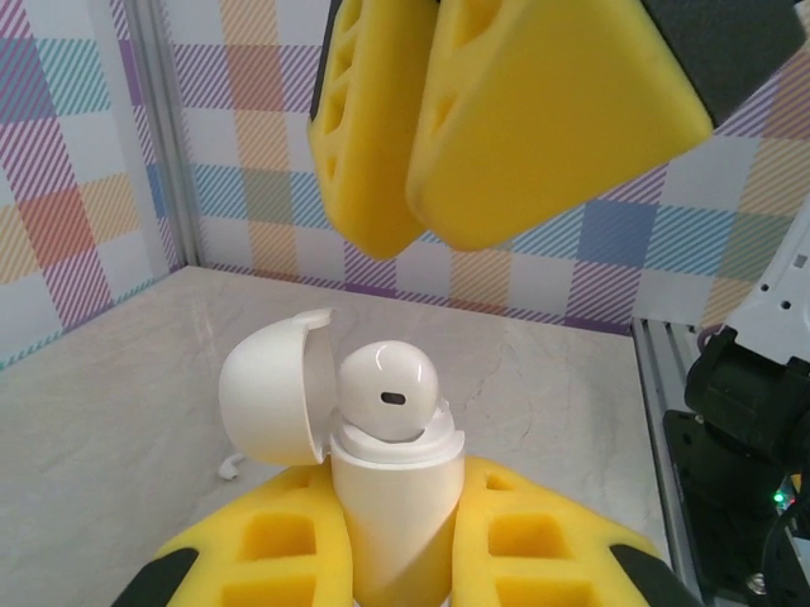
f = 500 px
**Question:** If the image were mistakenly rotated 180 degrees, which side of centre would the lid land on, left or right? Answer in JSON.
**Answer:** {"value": "right"}

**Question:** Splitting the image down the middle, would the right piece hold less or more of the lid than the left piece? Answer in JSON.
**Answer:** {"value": "less"}

